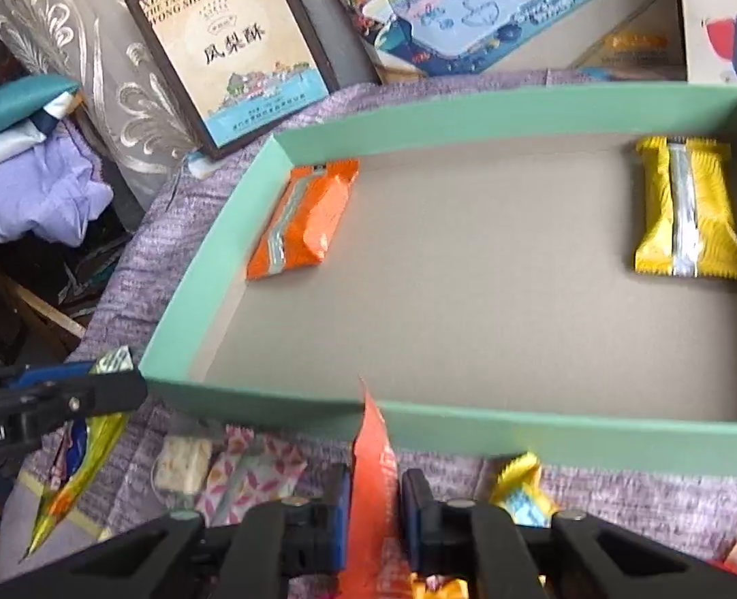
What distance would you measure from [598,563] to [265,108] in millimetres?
563

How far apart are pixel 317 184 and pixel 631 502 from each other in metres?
0.319

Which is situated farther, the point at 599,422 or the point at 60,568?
the point at 599,422

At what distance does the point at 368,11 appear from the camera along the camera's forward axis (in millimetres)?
442

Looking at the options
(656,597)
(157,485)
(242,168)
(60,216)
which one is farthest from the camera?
(242,168)

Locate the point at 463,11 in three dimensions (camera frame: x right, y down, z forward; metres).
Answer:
(0.086, -0.273, 0.415)

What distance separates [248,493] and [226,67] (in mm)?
450

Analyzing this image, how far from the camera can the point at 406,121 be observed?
1.219ft

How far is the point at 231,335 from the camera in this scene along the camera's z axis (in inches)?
14.35

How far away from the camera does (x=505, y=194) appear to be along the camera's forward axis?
33.8 cm

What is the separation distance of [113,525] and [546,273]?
334 millimetres

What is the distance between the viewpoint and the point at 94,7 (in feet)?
1.470

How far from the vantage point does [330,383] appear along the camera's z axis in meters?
0.301

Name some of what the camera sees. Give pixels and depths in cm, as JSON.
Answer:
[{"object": "white sweet", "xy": [183, 458], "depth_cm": 29.3}, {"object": "thin red packet", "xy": [372, 452], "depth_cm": 13.0}, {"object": "pink patterned wrapper", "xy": [248, 476], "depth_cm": 27.3}]

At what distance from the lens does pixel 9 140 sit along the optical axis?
39.1 centimetres

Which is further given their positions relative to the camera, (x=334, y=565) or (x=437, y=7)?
(x=437, y=7)

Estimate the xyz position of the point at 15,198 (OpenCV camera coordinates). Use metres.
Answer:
(-0.332, -0.105, 0.388)

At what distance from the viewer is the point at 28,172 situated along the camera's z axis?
403 mm
